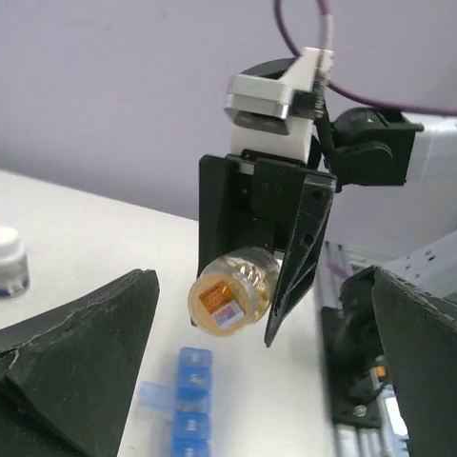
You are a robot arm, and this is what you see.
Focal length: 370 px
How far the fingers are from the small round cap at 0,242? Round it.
16 in
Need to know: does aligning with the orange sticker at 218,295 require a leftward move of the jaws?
yes
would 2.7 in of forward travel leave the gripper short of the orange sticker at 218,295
no
